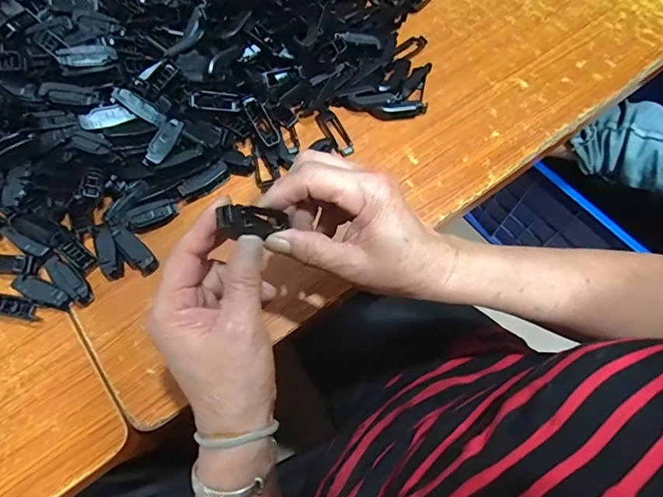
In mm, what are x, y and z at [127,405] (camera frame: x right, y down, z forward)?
(-159, 123, 344)

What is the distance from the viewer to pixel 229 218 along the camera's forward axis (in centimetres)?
26.8

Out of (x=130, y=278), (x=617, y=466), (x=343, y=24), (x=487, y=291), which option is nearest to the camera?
(x=617, y=466)

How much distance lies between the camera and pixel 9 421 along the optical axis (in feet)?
1.11

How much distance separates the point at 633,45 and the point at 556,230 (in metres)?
0.42

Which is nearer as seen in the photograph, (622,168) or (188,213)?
(188,213)

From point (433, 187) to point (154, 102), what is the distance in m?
0.27

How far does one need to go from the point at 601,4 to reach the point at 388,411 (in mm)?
522

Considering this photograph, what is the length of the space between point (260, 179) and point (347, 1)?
249 millimetres

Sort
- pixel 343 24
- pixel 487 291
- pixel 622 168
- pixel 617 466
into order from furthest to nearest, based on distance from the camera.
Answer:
pixel 622 168 → pixel 343 24 → pixel 487 291 → pixel 617 466

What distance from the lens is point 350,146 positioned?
0.44 meters

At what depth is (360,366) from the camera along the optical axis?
475 millimetres

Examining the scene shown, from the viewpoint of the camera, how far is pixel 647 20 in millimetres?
504

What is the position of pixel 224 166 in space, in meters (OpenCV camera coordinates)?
(-0.101, -0.077, 0.413)

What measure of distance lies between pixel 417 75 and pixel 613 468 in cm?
39.1

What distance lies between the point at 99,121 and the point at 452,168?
0.33 m

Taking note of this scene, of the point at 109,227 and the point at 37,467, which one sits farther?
the point at 109,227

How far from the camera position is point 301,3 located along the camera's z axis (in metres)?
0.47

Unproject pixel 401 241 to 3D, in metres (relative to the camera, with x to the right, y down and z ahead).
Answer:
(0.044, -0.005, 0.274)

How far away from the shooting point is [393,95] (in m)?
0.44

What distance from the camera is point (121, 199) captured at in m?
0.40

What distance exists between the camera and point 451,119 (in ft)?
1.48

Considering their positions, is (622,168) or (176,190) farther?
(622,168)
